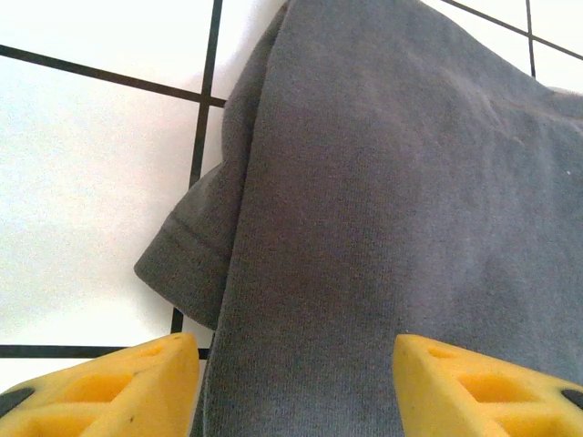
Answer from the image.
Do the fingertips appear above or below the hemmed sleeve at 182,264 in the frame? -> The fingertips appear below the hemmed sleeve at 182,264 in the frame.
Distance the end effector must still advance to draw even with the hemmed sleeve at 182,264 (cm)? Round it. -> Something like 3 cm.
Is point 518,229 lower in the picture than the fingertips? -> No.
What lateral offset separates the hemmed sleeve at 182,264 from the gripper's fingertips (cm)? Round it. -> It's 4 cm to the left.
